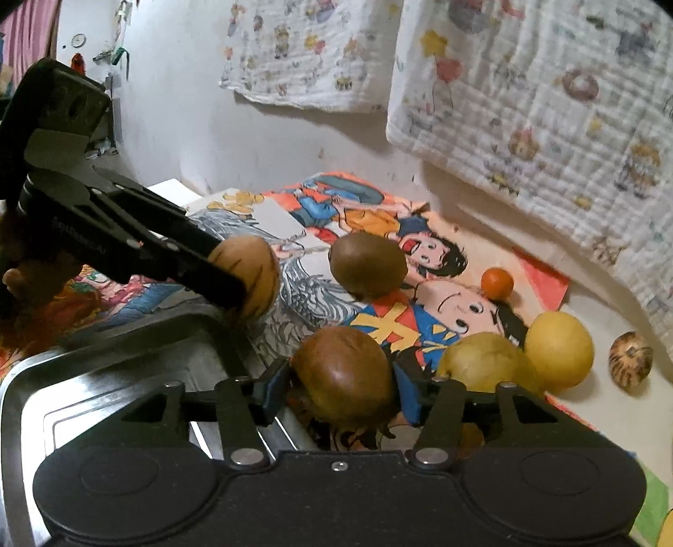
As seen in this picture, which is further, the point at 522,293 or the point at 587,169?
the point at 522,293

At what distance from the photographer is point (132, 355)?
18.3 centimetres

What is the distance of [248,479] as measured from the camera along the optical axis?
1.87 inches

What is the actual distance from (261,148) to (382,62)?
1.217ft

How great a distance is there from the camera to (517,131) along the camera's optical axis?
239 mm

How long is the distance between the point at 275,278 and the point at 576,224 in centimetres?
27.3

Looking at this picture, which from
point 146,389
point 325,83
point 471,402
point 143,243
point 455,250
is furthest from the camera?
point 325,83

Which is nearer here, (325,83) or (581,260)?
(581,260)

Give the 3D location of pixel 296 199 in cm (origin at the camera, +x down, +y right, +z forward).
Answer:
(-11.5, -5.6, 38.4)

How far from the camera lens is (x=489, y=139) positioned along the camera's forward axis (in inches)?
10.22

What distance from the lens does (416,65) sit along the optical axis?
9.62 inches

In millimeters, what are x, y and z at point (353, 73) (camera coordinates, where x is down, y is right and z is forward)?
(-276, 17, 333)

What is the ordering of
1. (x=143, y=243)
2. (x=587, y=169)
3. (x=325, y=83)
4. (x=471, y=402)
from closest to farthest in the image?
(x=471, y=402)
(x=143, y=243)
(x=587, y=169)
(x=325, y=83)

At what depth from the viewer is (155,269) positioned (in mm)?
129

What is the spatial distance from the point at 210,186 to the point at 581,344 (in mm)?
994

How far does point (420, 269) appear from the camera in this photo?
30.5cm

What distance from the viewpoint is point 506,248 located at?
32.4 cm

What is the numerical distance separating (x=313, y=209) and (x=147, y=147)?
1659 millimetres

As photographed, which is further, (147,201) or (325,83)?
(325,83)

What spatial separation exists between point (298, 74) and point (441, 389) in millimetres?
527

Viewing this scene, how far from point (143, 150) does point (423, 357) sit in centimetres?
201.7

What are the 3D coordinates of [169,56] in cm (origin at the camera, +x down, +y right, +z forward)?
(-91.5, -67.1, 83.5)

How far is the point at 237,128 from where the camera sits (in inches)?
25.74
